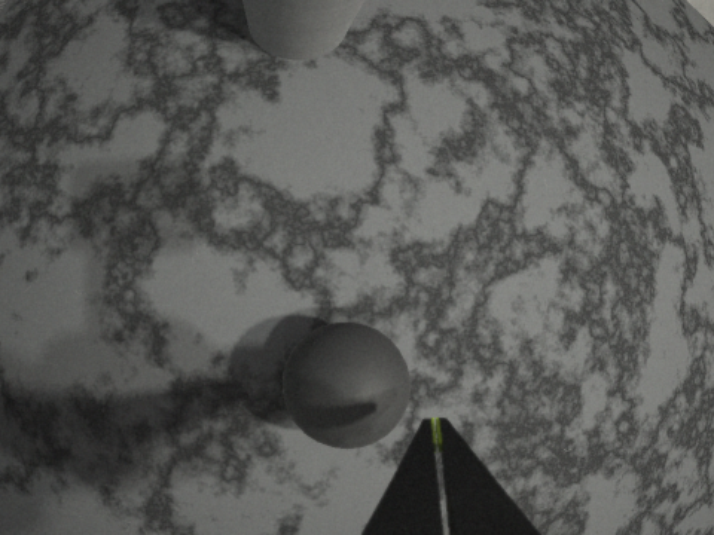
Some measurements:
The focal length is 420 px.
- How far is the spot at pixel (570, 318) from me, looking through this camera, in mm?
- 243 millimeters
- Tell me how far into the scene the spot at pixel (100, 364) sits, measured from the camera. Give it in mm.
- 186 millimeters
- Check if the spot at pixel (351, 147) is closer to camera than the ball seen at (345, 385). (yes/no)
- No
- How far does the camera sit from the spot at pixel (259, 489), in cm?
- 19.5 centimeters
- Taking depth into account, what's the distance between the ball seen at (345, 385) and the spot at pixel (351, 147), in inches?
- 5.2 inches
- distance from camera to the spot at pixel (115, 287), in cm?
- 19.3 centimeters
